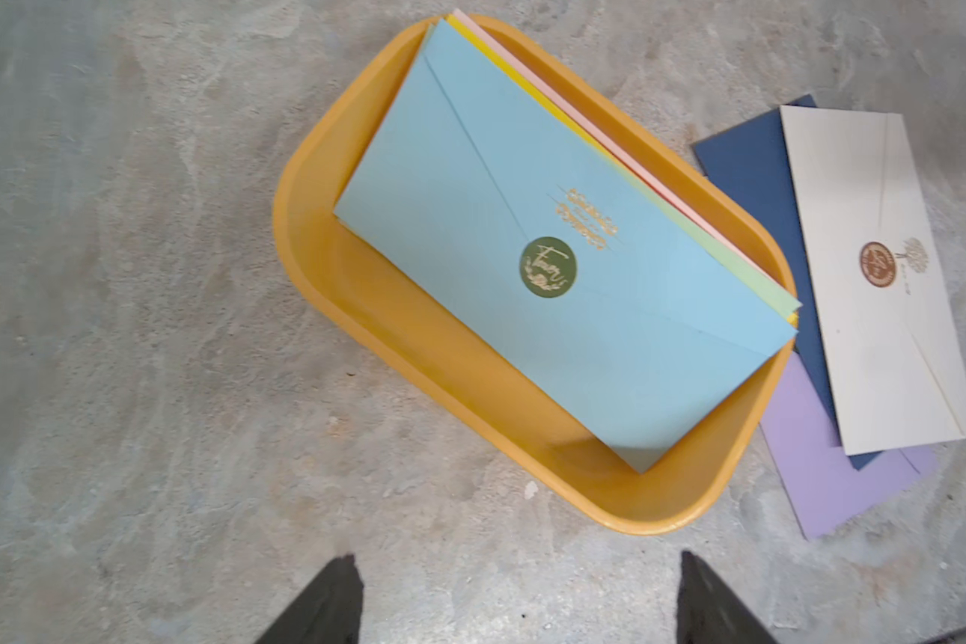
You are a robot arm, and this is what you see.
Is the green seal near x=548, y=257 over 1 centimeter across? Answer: Yes.
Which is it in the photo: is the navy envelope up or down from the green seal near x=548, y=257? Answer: Up.
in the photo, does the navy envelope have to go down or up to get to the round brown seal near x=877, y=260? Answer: Down.
